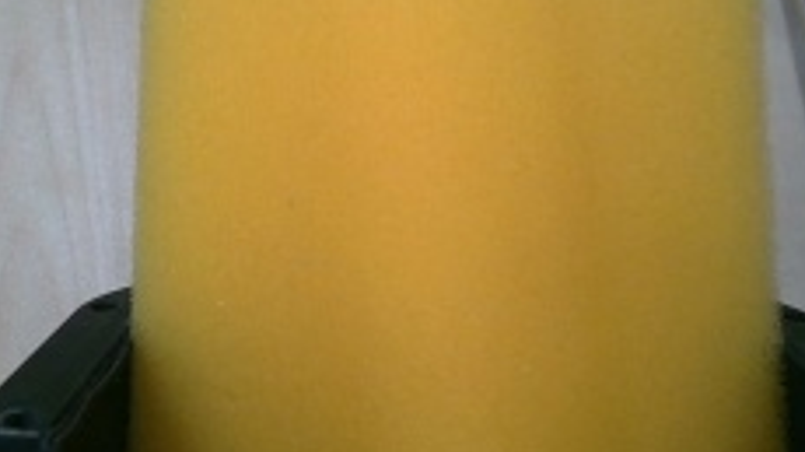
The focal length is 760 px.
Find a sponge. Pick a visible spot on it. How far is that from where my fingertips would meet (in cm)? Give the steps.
Where the fingertips would meet: at (419, 317), depth ≈ 11.2 cm
Sponge: at (456, 275), depth ≈ 6.6 cm
Forward = object depth - fingertip depth = 6.6 - 11.2 = -4.6 cm
Right of the fingertips ≈ 0.0 cm
Down from the fingertips ≈ -0.6 cm
Distance = √(forward² + right² + down²) = √((-4.6)² + 0.0² + (-0.6)²) = 4.6 cm
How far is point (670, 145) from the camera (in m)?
0.07
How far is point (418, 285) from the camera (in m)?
0.07
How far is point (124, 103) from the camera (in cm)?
18.5
